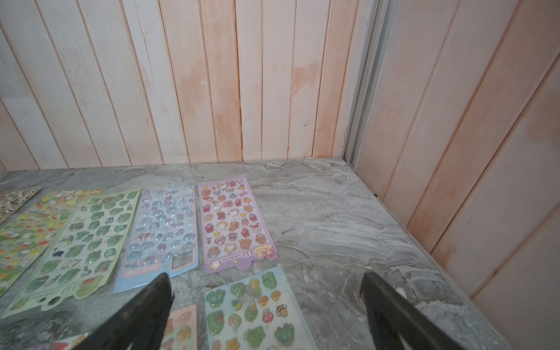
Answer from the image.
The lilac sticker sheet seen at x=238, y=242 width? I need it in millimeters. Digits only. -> 97
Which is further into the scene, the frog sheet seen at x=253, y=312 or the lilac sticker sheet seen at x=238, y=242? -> lilac sticker sheet
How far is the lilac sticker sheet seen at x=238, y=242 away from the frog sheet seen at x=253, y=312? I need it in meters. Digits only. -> 0.094
